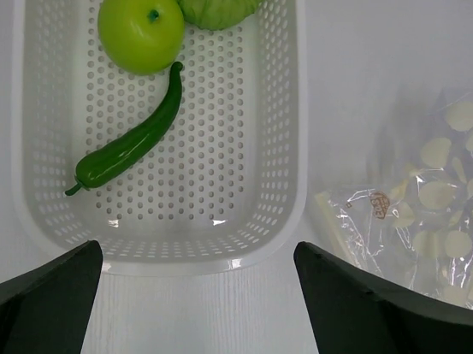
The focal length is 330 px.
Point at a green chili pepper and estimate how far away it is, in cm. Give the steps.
Pixel: (102, 166)
Endpoints: (84, 187), (181, 87)
Span in pixels = sqrt((181 - 84)^2 + (187 - 87)^2) = 139 px
True span: about 14.2 cm
Distance = focal length * true span / span in pixels = 330 * 14.2 / 139 = 33.7 cm
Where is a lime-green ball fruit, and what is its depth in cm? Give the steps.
Pixel: (141, 32)
Endpoints: (100, 37), (182, 37)
Span in pixels = 182 - 100 = 82 px
True span: about 7.4 cm
Distance = focal length * true span / span in pixels = 330 * 7.4 / 82 = 29.8 cm
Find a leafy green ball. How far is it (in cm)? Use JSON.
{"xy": [209, 14], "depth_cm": 31.1}
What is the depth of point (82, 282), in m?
0.126
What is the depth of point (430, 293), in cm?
37.7
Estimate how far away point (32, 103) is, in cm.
27.6
